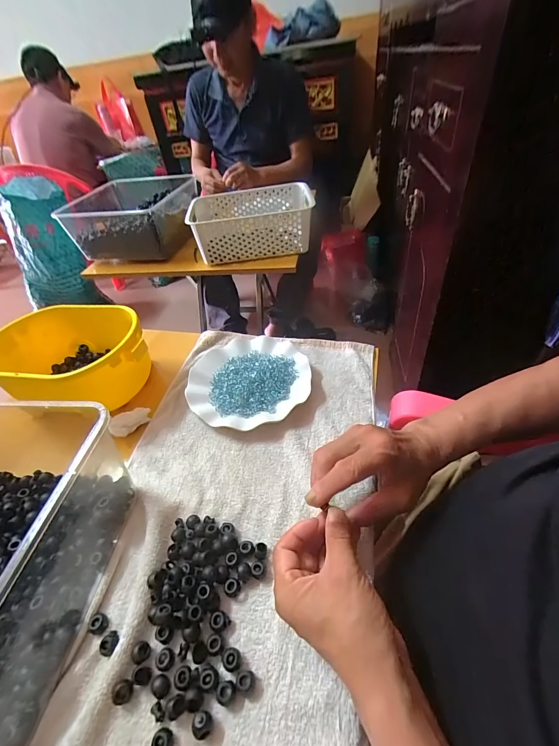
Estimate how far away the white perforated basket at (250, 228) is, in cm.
86.3
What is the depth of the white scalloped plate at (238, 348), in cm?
50.1
